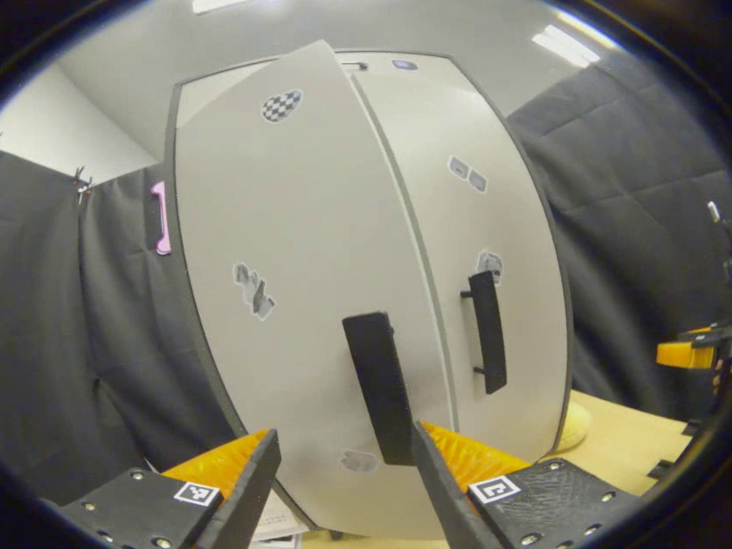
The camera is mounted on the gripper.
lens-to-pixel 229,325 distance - 26.3 cm
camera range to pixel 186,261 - 27.9 cm
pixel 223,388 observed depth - 26.9 cm
